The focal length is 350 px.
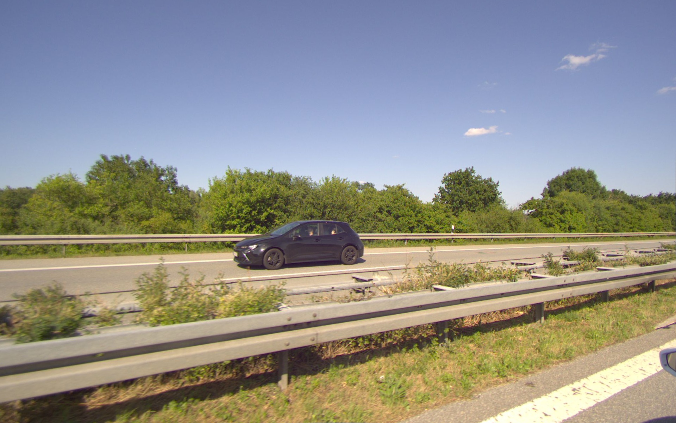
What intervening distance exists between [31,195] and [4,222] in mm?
3165

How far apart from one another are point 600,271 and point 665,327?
1.00 meters

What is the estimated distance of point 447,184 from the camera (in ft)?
166

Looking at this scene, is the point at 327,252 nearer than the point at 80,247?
Yes

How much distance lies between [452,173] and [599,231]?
18461 mm

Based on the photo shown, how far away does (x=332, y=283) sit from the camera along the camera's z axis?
506 centimetres

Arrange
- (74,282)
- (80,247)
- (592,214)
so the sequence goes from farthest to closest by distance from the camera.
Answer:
(592,214) → (80,247) → (74,282)

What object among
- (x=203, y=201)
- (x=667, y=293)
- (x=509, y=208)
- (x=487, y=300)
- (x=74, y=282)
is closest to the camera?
(x=487, y=300)

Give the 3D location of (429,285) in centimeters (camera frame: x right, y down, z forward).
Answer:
(104, 81, 408)

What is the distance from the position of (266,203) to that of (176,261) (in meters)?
9.30

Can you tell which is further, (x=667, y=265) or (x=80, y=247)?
(x=80, y=247)

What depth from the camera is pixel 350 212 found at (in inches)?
891

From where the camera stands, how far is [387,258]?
12434 millimetres

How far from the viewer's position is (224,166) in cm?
1986

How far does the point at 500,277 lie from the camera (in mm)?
4947

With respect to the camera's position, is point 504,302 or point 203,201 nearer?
point 504,302

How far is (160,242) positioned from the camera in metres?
16.6

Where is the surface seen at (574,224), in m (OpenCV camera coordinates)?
(23.82, 1.00, 35.26)

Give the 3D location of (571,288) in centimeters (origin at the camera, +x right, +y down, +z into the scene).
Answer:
(326, 101, 491)

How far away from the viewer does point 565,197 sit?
35.9 m

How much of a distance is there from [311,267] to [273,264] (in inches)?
49.6

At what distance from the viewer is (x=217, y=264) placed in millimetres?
10599

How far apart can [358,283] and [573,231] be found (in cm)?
3274
